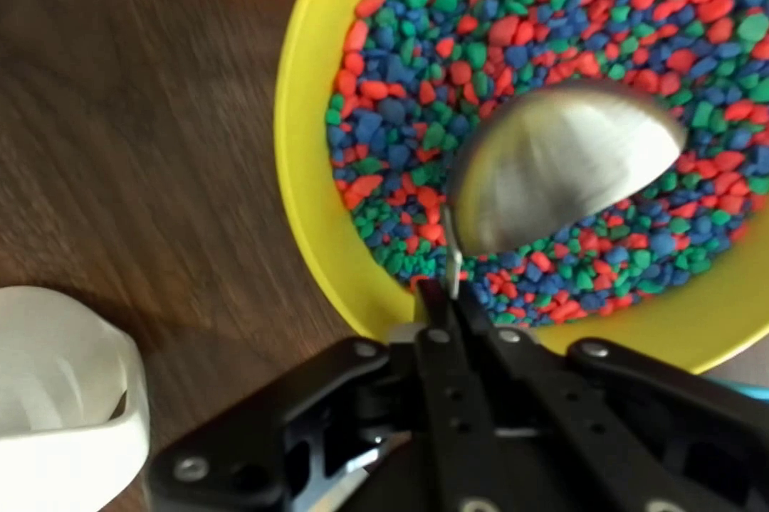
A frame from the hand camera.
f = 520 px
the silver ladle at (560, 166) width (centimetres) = 3.5
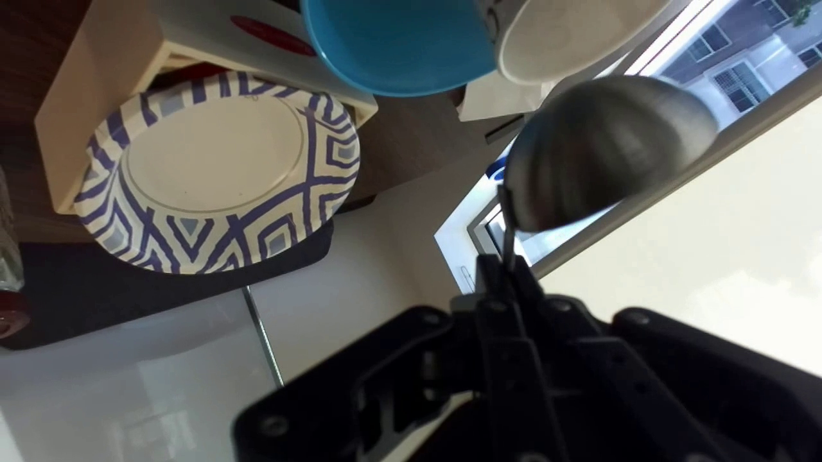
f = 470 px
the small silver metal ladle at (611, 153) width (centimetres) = 3.5
